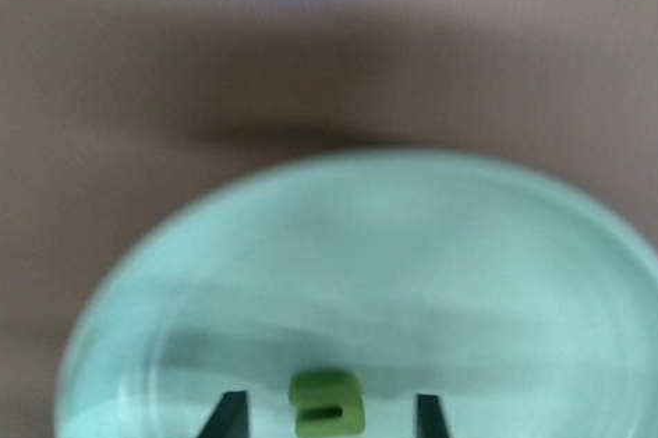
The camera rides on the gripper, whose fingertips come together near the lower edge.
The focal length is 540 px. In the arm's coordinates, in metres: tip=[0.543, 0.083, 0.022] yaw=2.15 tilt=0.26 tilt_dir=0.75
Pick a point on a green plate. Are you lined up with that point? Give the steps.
Green plate: pixel (381, 295)
Going straight down, the gripper lands at: (334, 386)
Gap right in the picture: about 0.016 m
Gap up in the picture: about 0.031 m
Picture right, in the arm's axes = (cos(yaw), sin(yaw)) = (cos(2.15), sin(2.15)) = (-0.547, 0.837)
Picture up, in the arm's axes = (-sin(yaw), cos(yaw)) = (-0.837, -0.547)
Move = gap right * picture right + gap up * picture up = 0.016 * (-0.547, 0.837) + 0.031 * (-0.837, -0.547) = (-0.035, -0.004) m
New position = tip + move = (0.543, 0.083) + (-0.035, -0.004) = (0.508, 0.079) m
Distance to move = sqrt((-0.035)^2 + (-0.004)^2) = 0.035 m
Lined up (within 0.02 m)? 0.035 >= 0.02, so no
